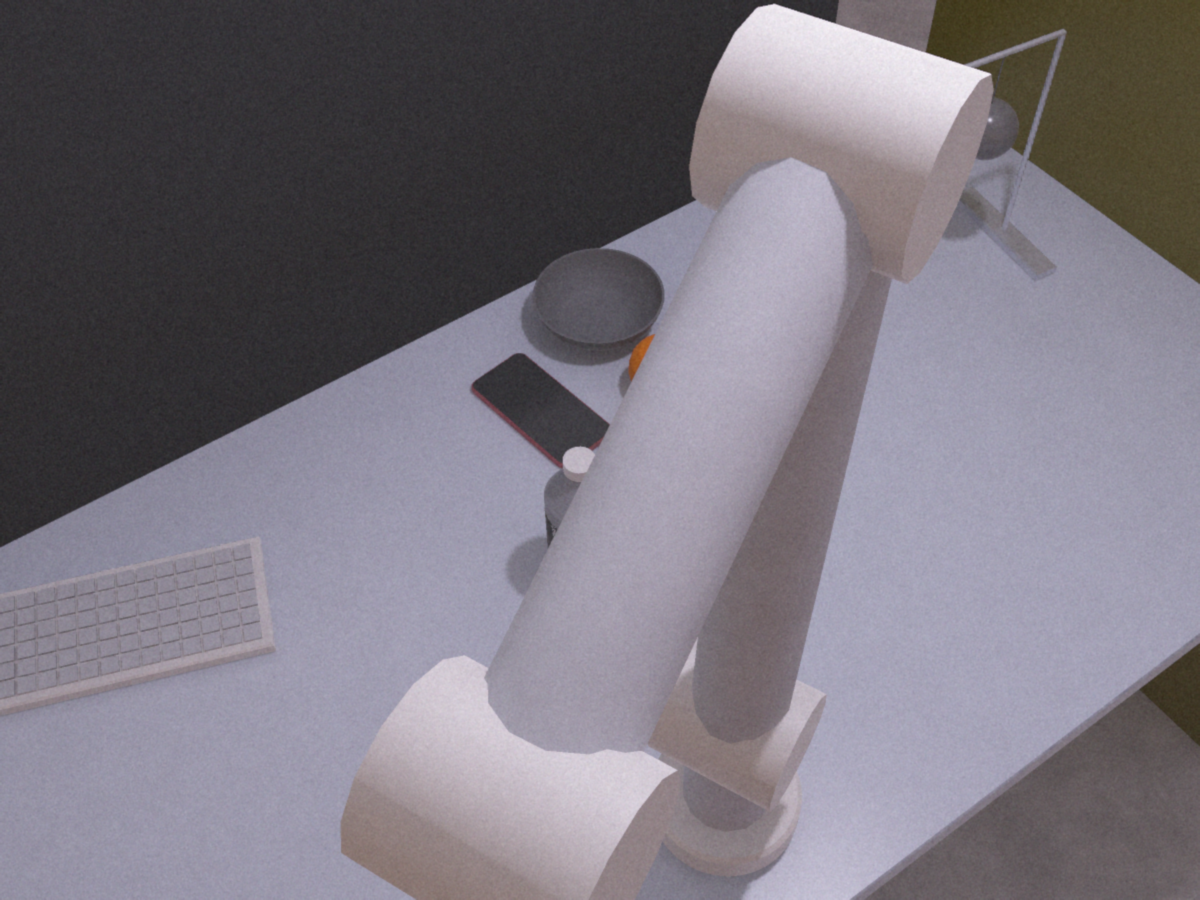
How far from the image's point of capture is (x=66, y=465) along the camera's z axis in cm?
161.9

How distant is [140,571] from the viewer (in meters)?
1.325

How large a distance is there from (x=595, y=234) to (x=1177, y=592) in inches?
37.26

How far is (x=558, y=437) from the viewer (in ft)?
4.698

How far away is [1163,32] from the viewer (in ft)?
4.749

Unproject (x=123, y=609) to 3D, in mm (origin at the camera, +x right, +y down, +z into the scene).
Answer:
(-460, 154, 1298)

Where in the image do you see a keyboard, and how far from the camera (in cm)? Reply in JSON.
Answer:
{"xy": [133, 624], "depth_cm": 128.8}

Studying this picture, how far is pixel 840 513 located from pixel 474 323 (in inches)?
18.68

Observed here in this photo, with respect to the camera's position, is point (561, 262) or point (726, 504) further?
point (561, 262)

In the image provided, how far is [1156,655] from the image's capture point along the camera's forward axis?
127.2cm

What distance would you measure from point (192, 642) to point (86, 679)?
10.0 centimetres

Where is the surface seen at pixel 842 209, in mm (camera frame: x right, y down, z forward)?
(106, -105, 589)

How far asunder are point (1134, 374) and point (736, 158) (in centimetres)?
102.5

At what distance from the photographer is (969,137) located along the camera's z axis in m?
0.618

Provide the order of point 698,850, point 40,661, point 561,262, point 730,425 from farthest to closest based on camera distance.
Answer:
point 561,262 > point 40,661 > point 698,850 > point 730,425

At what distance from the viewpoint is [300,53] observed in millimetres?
1428

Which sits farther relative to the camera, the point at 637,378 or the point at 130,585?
the point at 130,585

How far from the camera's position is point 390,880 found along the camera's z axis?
554 mm
